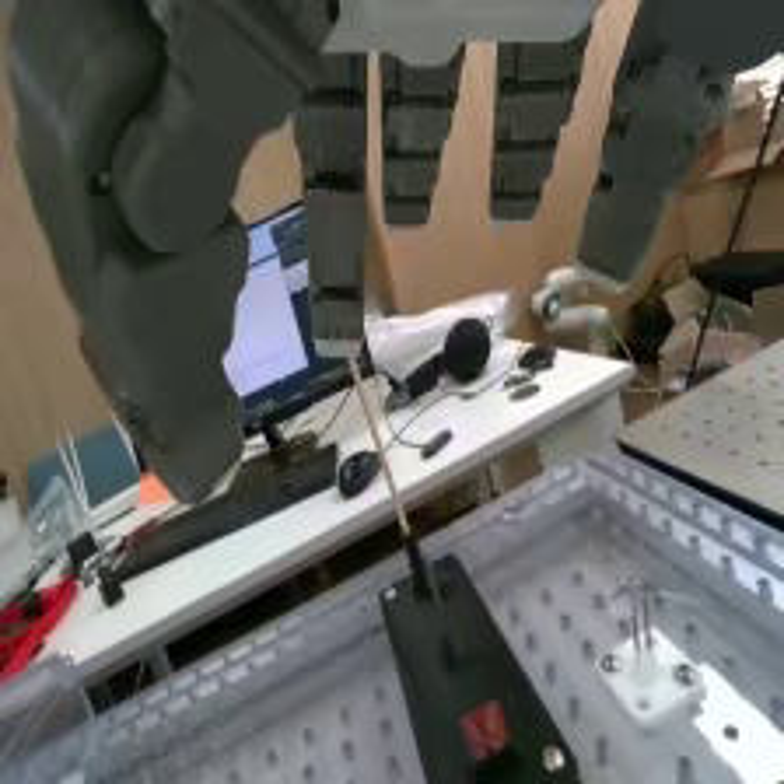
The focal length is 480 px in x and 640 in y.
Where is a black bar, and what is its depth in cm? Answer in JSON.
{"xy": [460, 673], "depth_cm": 29.1}
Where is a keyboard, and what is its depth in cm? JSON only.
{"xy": [229, 519], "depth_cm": 87.2}
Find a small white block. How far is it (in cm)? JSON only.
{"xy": [652, 680], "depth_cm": 24.0}
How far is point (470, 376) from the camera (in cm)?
106.1
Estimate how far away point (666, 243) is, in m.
3.164
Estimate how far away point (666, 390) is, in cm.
212.9
